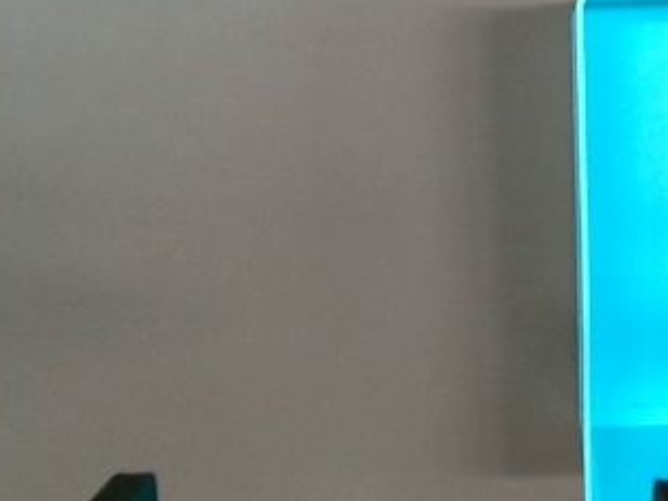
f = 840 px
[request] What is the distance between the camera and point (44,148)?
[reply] Approximately 23.5 in.
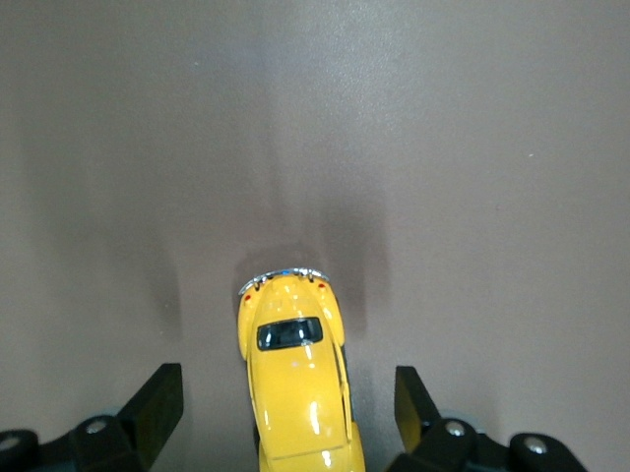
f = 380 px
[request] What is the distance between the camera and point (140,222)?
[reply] Approximately 6.8 in.
